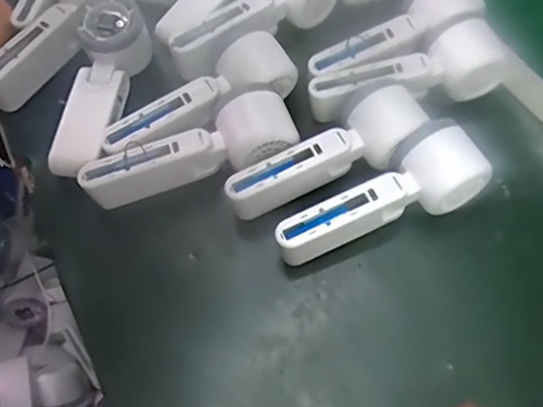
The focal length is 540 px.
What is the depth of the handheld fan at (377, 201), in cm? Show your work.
Endpoints: (287, 265), (475, 145)
Physical span ≈ 16.7 cm
Apparent span = √((475 - 287)² + (265 - 145)²) = 223 px
Depth = focal length × physical span / apparent span = 540 × 16.7 / 223 = 40.4 cm
